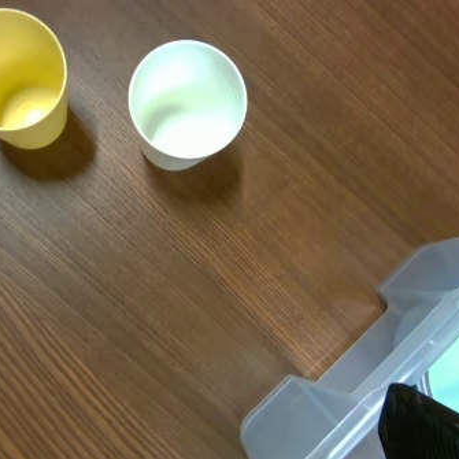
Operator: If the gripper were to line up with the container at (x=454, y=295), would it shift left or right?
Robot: right
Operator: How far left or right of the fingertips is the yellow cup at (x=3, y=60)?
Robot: left by 11.9 cm
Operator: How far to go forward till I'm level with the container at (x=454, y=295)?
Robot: 15.0 cm
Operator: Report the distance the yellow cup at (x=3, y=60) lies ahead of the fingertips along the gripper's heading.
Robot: 27.1 cm
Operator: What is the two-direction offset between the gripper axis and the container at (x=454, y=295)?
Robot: right by 16.8 cm, down by 6.7 cm
